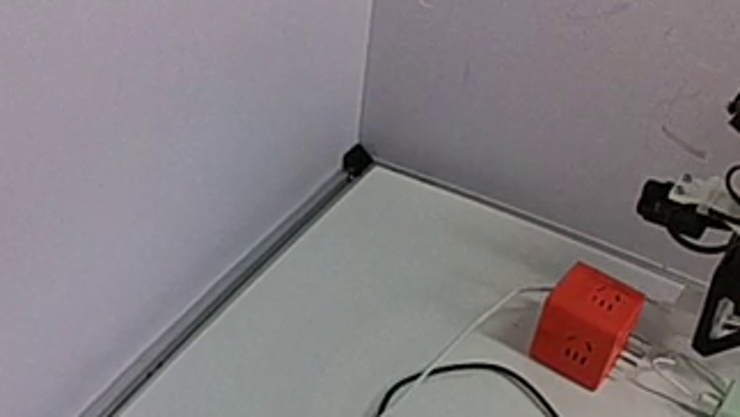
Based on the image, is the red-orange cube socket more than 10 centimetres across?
no

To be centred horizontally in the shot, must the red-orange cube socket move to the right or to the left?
left

